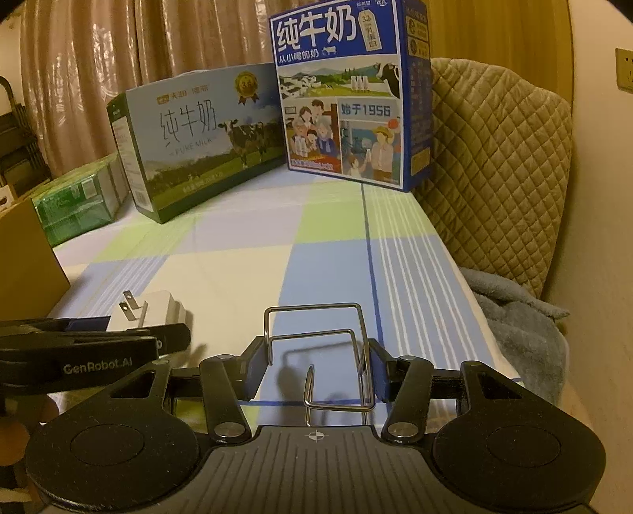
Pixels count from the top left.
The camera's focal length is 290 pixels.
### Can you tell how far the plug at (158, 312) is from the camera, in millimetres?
about 191 millimetres

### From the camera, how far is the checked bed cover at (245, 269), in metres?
about 0.273 metres

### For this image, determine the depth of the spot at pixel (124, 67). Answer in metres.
about 0.963 metres

